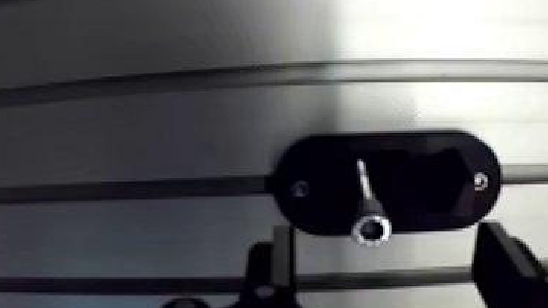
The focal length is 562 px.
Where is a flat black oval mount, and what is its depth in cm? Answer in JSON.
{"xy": [433, 185], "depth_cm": 23.4}
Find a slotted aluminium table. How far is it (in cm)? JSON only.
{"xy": [112, 38], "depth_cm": 24.1}
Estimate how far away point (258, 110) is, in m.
0.250
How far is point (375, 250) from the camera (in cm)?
26.5
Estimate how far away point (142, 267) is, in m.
0.269
